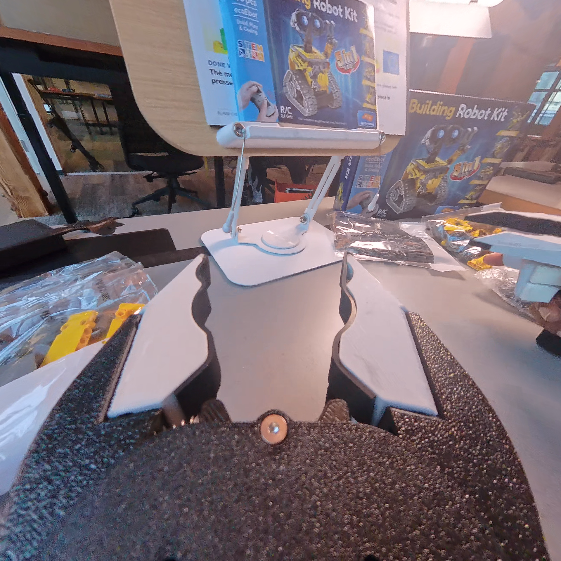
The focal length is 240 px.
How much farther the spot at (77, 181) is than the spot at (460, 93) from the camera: 85.2 inches.
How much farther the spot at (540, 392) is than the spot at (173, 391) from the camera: 5.7 inches.
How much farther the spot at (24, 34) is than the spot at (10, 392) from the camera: 29.9 inches.
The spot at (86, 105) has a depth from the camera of 153.1 inches.
